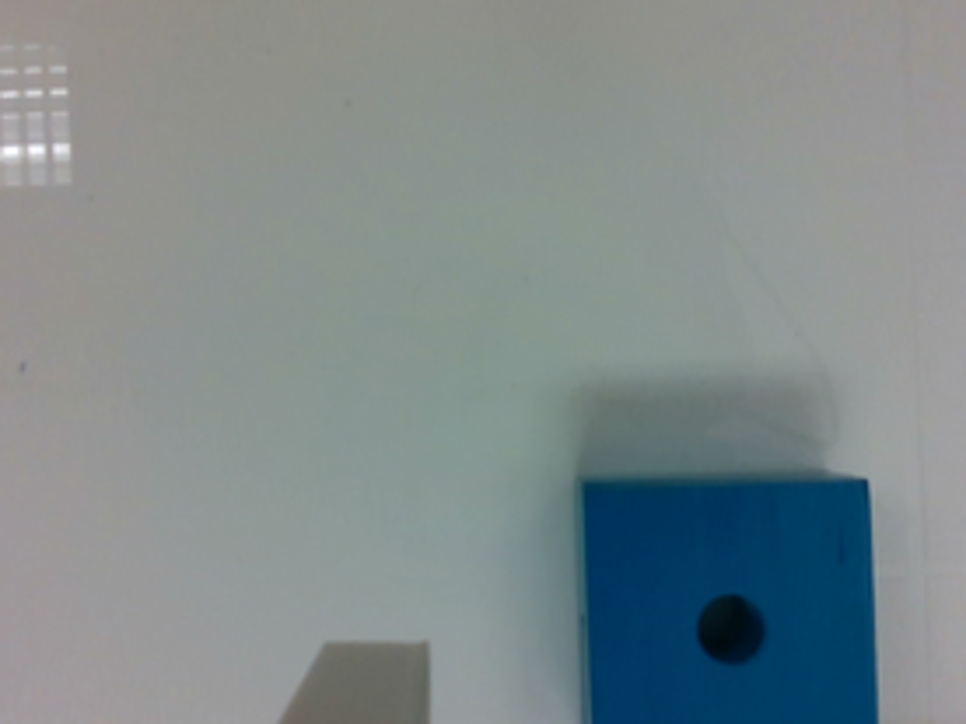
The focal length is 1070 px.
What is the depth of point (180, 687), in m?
0.28
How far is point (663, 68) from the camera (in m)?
0.28
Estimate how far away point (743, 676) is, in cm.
25.9
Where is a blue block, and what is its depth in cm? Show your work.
Pixel: (729, 631)
Edge pixels: (582, 628), (872, 623)
Span in pixels = √((872 - 582)² + (628 - 623)²) = 290 px
Physical span ≈ 6.9 cm
Distance = focal length · physical span / span in pixels = 1070 · 6.9 / 290 = 25.5 cm
